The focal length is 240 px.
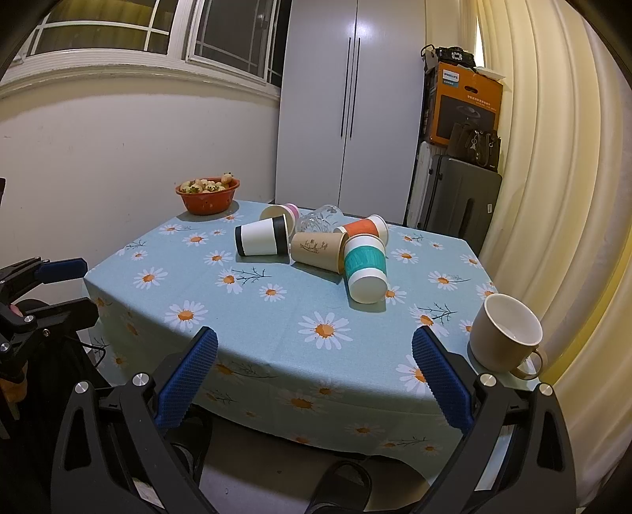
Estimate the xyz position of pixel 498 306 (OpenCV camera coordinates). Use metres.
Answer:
(0.259, 0.061, 0.262)

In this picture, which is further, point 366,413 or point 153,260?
point 153,260

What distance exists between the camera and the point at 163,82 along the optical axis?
57.4 cm

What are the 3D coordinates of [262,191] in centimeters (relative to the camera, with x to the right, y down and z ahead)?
(-36.8, -52.9, 170.6)

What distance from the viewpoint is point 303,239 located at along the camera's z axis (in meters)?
0.399

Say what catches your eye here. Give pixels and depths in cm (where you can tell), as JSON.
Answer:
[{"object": "orange cup", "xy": [363, 228]}, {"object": "brown cup", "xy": [318, 247], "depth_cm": 38.2}, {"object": "clear glass", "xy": [319, 218]}, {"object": "beige mug", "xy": [504, 336], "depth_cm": 19.7}]

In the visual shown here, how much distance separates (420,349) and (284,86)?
74.04 inches

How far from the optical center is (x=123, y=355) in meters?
0.367

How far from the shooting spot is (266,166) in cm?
165.1

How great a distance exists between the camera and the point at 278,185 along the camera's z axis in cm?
181.1

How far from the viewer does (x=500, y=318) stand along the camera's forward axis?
266mm

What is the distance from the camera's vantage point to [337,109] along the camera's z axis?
1431 millimetres

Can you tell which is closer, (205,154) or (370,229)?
(370,229)

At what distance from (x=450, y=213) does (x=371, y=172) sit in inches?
26.98

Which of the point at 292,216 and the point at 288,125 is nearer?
the point at 292,216

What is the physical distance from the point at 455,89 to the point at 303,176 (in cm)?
124.2

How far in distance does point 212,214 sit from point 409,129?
1.433 meters

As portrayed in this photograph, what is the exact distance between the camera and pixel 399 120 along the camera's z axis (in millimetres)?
1365
